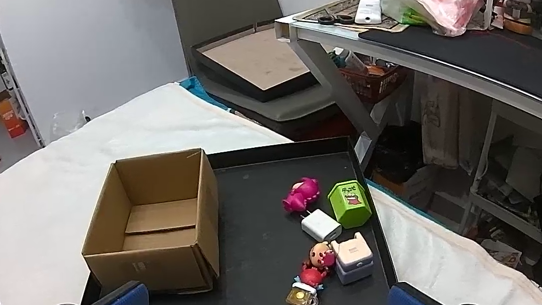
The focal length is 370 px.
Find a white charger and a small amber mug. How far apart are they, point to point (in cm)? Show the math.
White charger: pixel (320, 225), depth: about 50.6 cm
Small amber mug: pixel (302, 297), depth: about 42.3 cm
Difference across the image: about 8.5 cm
Depth difference = 50.6 - 42.3 = 8.3 cm
Straight-line distance = sqrt(difference across the image^2 + depth difference^2) = sqrt(8.5^2 + 8.3^2) = 11.9 cm
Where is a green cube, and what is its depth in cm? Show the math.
Location: (349, 202)
Edges: (332, 210), (366, 198)
Size in pixels = sqrt((366 - 332)^2 + (210 - 198)^2) = 36 px
Real size: about 5.0 cm
Distance from the camera = focal length * real size / size in pixels = 370 * 5.0 / 36 = 51.4 cm
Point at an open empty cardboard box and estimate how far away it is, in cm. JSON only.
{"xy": [157, 222], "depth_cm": 56.1}
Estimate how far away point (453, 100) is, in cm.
71.2
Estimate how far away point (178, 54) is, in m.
1.888
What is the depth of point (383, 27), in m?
0.511
